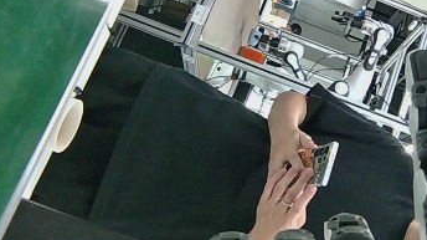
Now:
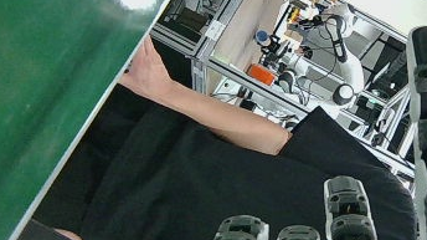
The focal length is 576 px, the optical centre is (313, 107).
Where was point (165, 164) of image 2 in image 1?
[166, 147]
